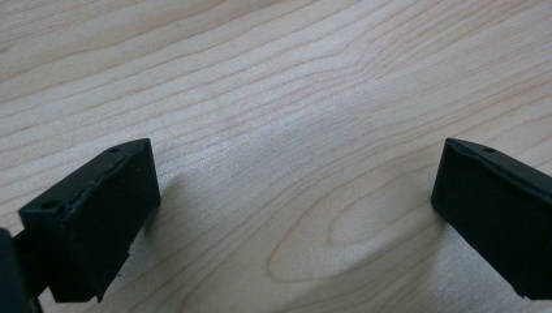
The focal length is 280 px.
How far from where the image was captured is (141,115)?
11.0cm

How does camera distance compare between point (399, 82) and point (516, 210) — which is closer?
point (516, 210)

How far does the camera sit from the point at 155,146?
0.347 ft

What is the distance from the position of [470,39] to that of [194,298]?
0.512 feet

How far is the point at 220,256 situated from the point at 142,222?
1.09 inches

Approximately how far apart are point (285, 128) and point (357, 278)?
58 millimetres

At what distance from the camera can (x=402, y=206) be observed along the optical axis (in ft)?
0.326

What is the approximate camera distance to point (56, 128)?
107 mm

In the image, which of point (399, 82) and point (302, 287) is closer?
point (302, 287)

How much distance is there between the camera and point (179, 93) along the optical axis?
0.114 metres

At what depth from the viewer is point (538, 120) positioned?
0.372 ft

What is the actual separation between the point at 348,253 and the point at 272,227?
0.086ft

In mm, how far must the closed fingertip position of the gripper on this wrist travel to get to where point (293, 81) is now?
34

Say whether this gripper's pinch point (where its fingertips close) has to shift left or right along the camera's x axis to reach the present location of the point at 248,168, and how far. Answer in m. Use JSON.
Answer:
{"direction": "left", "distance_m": 0.020}

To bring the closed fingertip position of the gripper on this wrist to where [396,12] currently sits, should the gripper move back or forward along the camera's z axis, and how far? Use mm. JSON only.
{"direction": "forward", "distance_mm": 22}

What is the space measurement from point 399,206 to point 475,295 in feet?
0.114

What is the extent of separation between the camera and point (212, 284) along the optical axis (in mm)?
89

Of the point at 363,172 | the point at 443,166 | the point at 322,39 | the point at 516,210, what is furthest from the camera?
the point at 322,39

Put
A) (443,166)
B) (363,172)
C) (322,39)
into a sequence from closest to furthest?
(443,166)
(363,172)
(322,39)

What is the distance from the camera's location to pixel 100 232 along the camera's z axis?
0.061 meters

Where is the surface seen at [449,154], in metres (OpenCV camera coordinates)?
(0.049, -0.001, 0.080)

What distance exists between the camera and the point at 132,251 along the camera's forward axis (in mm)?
92

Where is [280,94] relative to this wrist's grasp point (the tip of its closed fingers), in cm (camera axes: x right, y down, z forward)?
(-0.8, -2.7, 0.4)

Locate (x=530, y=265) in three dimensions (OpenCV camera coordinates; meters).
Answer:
(0.055, 0.023, 0.060)

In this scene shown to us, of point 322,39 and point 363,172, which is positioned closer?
point 363,172

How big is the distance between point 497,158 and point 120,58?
13.8 centimetres

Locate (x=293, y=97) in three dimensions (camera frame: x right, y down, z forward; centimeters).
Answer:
(0.7, -2.4, 11.5)
